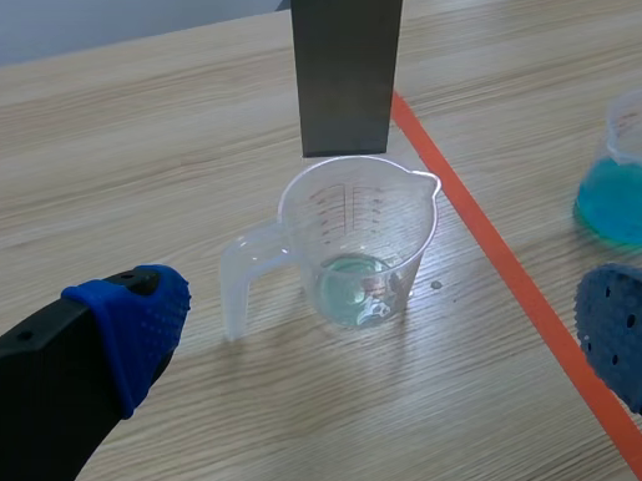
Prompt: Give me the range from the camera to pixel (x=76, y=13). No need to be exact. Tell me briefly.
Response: 90 centimeters or so.

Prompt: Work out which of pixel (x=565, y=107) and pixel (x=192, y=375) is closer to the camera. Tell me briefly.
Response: Pixel (x=192, y=375), I think.

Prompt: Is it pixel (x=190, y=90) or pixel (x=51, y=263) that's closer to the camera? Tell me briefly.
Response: Pixel (x=51, y=263) is the nearer one.

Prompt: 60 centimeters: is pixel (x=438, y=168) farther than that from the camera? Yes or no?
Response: no

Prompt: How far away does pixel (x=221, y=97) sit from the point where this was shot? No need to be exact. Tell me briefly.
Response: It's 50 centimeters away.

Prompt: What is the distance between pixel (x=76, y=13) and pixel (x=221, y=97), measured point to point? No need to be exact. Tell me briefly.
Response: I get 59 centimeters.

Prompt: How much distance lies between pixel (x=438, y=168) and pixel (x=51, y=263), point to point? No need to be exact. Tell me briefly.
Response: About 33 centimeters.

